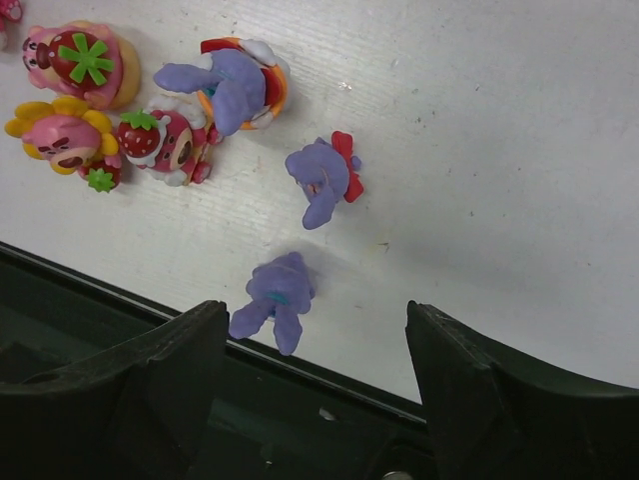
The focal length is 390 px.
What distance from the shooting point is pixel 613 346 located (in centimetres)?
27.3

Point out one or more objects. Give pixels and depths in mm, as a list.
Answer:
- red bow (343,146): 235 mm
- purple bunny (275,300): 220 mm
- black rail (120,330): 307 mm
- green flower (85,62): 211 mm

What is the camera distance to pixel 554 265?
26.4 cm

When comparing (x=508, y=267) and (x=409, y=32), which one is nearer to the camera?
(x=409, y=32)

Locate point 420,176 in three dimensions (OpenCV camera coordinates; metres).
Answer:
(0.068, -0.041, 0.258)

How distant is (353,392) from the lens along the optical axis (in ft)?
0.993

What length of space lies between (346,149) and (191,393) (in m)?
0.171

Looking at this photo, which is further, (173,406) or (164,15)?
(164,15)

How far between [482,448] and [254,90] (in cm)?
17.1

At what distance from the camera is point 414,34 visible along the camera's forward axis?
238 millimetres

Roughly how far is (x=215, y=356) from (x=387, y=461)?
0.820 feet

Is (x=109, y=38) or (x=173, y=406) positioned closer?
(x=173, y=406)

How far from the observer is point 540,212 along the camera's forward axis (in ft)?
0.841

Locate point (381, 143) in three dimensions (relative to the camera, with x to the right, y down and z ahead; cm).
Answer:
(4.2, -6.2, 25.6)

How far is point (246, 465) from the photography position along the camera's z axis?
1.062 ft

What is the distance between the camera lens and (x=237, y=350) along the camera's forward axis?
0.302 m

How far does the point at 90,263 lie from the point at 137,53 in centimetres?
15.6

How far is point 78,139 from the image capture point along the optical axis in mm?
227
